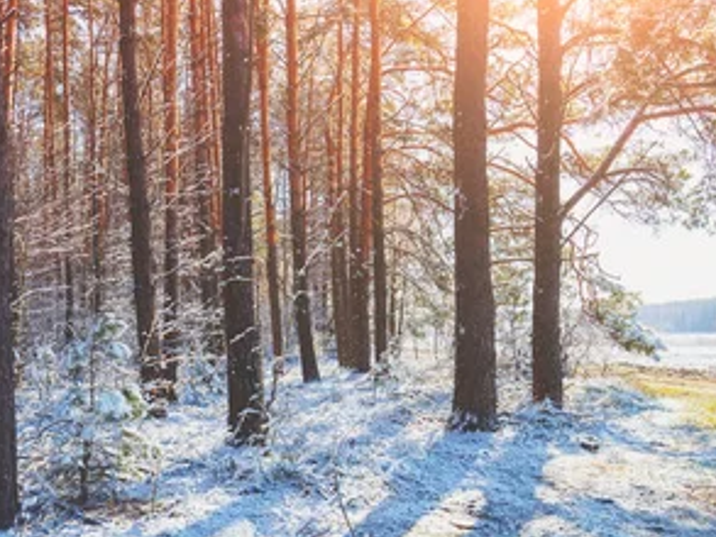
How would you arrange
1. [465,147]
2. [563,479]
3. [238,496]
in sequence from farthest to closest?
[465,147] → [563,479] → [238,496]

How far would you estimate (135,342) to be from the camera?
925 cm

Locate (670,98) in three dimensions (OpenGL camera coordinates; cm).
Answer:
(371, 201, -929)

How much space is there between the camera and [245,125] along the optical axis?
6.40m

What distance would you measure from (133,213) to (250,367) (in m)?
3.24

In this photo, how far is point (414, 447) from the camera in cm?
654

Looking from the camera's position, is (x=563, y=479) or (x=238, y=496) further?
(x=563, y=479)

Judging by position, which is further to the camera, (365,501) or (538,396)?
(538,396)

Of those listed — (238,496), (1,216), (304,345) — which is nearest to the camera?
(1,216)

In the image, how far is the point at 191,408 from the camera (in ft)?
28.3

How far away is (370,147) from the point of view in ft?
41.2

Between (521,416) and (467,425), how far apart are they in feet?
4.07

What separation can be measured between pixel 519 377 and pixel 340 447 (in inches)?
292

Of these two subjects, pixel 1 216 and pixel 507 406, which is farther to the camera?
pixel 507 406

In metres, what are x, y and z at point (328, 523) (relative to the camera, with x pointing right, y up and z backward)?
(-0.20, -1.72, -4.27)

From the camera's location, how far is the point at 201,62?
12.3 meters

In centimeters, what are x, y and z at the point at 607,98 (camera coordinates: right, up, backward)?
(303, 208, -942)

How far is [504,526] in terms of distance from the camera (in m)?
4.51

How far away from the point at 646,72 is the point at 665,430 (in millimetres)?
4255

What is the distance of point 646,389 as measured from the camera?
13467mm

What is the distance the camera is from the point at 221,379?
10893 mm

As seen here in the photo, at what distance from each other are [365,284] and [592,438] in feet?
18.2

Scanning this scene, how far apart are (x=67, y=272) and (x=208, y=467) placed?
1024cm
